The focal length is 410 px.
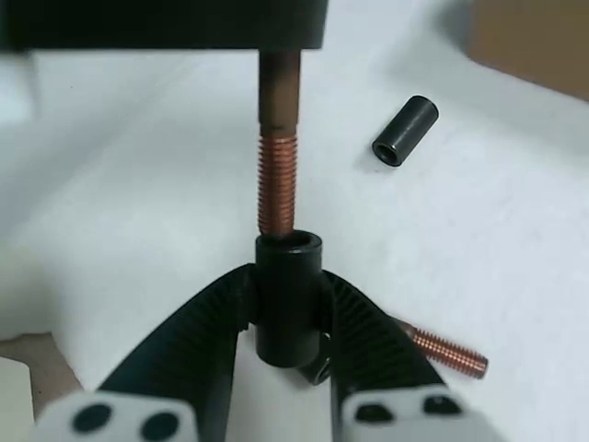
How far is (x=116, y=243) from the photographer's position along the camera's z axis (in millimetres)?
226

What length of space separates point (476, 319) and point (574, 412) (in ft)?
0.140

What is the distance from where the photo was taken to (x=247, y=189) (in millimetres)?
224

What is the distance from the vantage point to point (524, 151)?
0.196 metres

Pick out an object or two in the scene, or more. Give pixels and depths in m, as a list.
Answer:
- black sleeve (405, 131): 0.201 m
- threaded bolt (442, 350): 0.156 m

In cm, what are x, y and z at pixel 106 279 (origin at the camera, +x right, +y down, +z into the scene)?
(-10.2, 3.0, 21.6)

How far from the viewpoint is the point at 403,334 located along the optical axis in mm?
102

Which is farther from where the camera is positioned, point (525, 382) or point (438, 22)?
point (438, 22)

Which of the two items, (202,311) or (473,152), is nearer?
(202,311)

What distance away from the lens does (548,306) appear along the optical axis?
0.523ft

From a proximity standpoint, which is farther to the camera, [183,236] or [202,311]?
[183,236]

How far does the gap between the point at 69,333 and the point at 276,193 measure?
0.503ft

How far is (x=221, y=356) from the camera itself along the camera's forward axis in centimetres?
9.5

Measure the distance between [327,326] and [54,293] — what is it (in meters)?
0.165

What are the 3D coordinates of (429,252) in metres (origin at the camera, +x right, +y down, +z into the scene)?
(0.055, 0.014, 0.182)

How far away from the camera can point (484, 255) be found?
17.5 cm

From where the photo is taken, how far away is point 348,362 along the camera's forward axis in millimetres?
91
